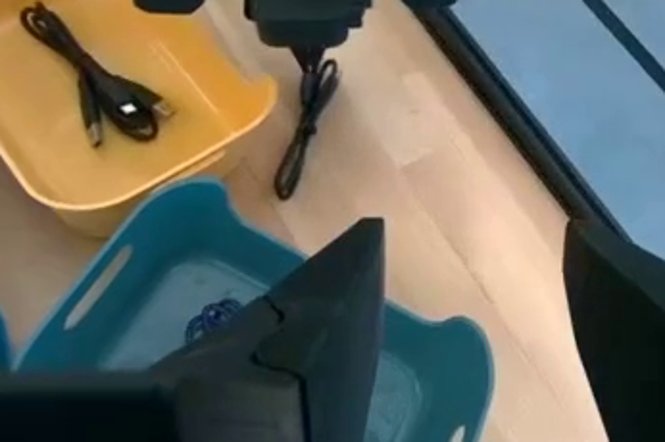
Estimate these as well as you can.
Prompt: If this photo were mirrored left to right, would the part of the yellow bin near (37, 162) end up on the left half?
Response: no

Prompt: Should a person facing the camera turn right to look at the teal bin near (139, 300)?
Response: yes

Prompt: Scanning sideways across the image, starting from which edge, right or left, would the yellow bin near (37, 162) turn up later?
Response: right

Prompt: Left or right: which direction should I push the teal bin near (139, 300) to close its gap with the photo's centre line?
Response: right

